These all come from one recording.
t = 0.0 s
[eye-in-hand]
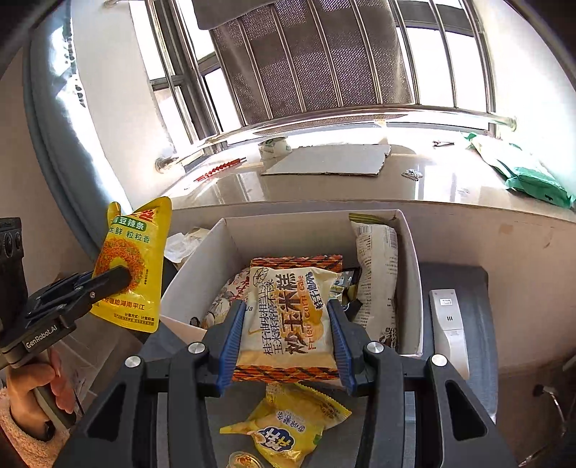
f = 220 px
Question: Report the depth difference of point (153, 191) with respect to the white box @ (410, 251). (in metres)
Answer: Approx. 0.462 metres

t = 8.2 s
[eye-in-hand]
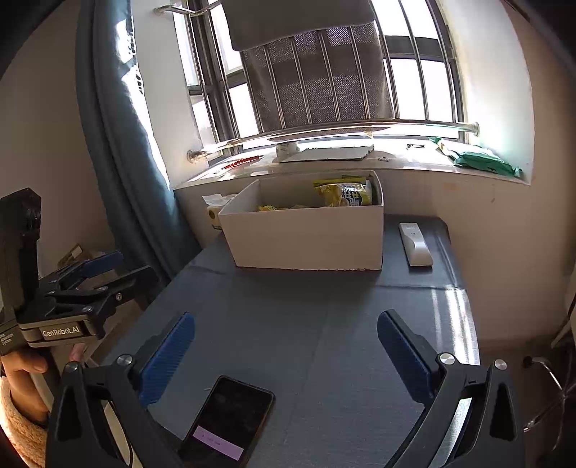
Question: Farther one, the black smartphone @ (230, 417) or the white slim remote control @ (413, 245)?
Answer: The white slim remote control

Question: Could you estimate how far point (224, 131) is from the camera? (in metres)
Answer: Approx. 1.093 metres

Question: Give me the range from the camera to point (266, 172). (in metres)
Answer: Approx. 0.612 metres

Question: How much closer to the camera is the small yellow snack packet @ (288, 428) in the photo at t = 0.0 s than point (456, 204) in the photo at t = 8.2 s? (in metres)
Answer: 0.257 metres

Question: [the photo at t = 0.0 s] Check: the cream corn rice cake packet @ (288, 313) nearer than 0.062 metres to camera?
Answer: No

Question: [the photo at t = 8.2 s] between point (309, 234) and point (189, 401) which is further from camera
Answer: Point (309, 234)

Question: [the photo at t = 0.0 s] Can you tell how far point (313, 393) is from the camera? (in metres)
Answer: Approx. 0.199 metres

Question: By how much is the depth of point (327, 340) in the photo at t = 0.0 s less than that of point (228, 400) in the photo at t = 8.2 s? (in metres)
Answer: 0.107 metres

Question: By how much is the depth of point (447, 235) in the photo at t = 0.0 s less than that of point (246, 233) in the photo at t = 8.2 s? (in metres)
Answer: 0.112 metres

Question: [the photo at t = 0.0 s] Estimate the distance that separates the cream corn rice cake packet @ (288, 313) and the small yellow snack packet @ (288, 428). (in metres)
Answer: Approx. 0.151 metres

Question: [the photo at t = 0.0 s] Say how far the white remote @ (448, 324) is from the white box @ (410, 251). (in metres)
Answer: Approx. 0.123 metres

